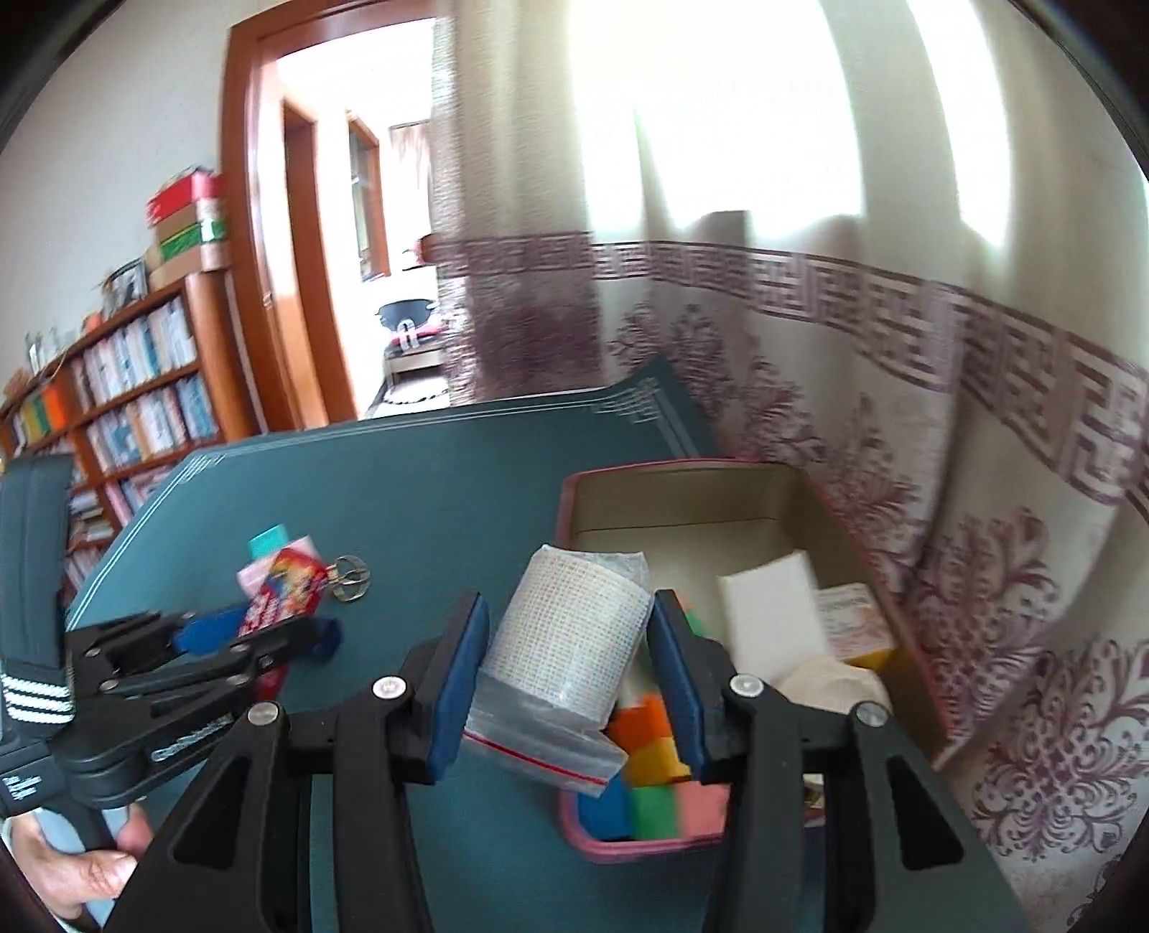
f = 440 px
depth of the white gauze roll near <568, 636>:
10.1cm
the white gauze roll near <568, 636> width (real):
3.4cm
